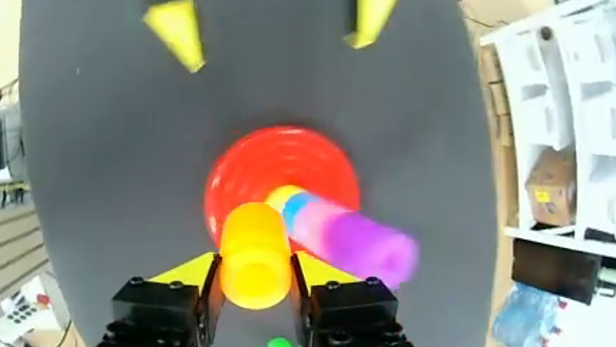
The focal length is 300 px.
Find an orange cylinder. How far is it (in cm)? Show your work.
Position in the image: (254, 244)
Edge pixels: (221, 256), (290, 256)
Apparent size = 290 − 221 = 69 px
Physical size ≈ 2.4 cm
Distance = focal length × physical size ÷ apparent size = 300 × 2.4 ÷ 69 = 10.4 cm
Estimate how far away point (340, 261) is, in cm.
16.6
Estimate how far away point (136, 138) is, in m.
0.312
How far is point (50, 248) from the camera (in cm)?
28.7
